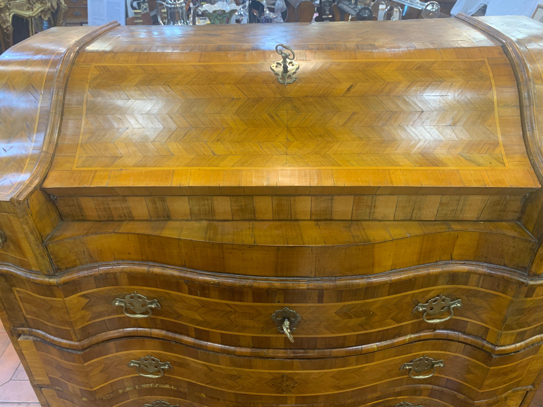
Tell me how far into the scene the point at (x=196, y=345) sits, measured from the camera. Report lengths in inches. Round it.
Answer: 41 inches
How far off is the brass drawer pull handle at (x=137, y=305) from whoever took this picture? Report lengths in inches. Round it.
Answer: 39 inches
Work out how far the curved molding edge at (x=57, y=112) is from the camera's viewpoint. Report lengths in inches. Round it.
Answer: 37 inches
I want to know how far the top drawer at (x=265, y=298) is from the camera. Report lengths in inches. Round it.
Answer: 38 inches
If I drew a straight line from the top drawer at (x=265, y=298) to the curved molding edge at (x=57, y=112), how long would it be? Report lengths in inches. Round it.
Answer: 22 inches
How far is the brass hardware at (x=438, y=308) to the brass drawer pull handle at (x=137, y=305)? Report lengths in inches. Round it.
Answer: 26 inches
